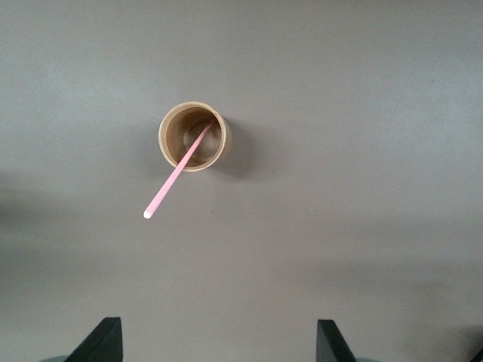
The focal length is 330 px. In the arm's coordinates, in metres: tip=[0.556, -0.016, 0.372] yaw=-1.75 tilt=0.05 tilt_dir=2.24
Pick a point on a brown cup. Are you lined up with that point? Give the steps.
Brown cup: at (180, 134)
Spot straight below the gripper: (243, 207)
Error right in the picture ≈ -0.089 m
Error up in the picture ≈ 0.113 m
Picture right, in the arm's axes = (cos(yaw), sin(yaw)) = (cos(-1.75), sin(-1.75)) = (-0.178, -0.984)
Picture up, in the arm's axes = (-sin(yaw), cos(yaw)) = (0.984, -0.178)
Move = error right × picture right + error up × picture up = -0.089 × (-0.178, -0.984) + 0.113 × (0.984, -0.178) = (0.127, 0.067) m
Target = tip + move = (0.556, -0.016) + (0.127, 0.067) = (0.683, 0.051) m
Length of the move = √(0.127² + 0.067²) = 0.144 m
Lined up (within 0.02 m)? 0.144 ≥ 0.02, so no
